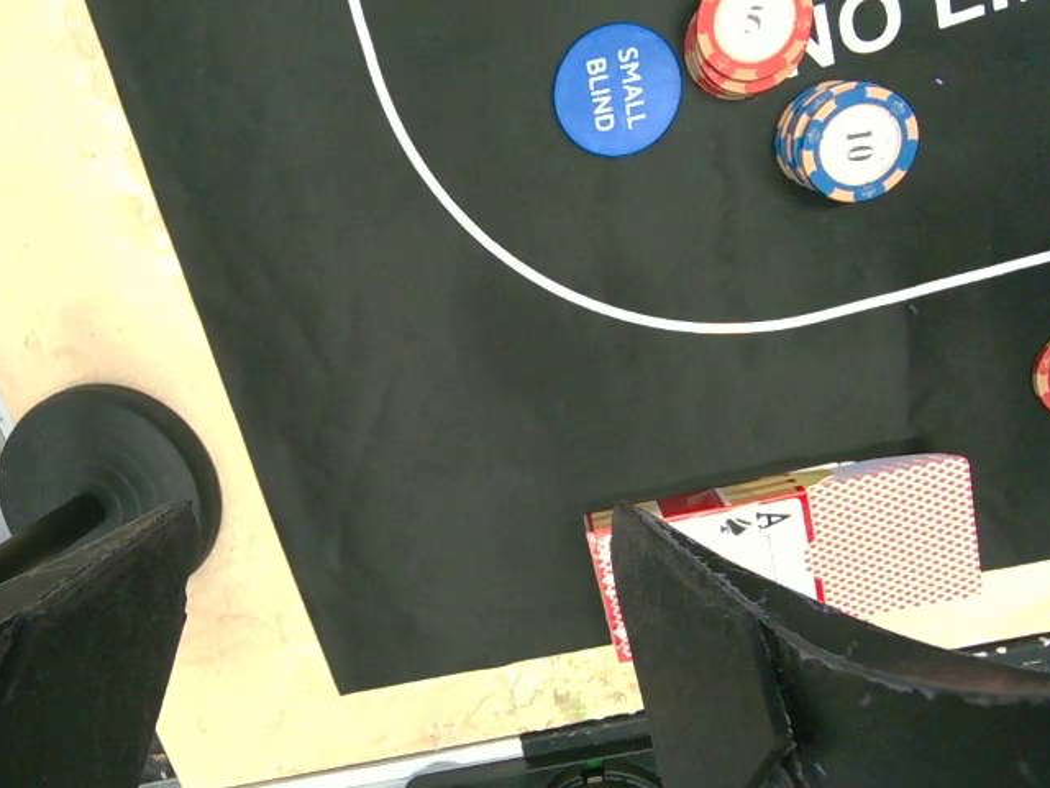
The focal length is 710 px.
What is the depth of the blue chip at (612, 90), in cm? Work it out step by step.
Physical size ≈ 4.8 cm
Opposite edges: (555, 90), (680, 90)
Apparent size = 680 - 555 = 125 px
Depth = focal length × physical size / apparent size = 710 × 4.8 / 125 = 27.3 cm
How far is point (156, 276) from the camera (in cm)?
31.8
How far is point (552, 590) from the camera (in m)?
0.332
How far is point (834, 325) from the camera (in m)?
0.287
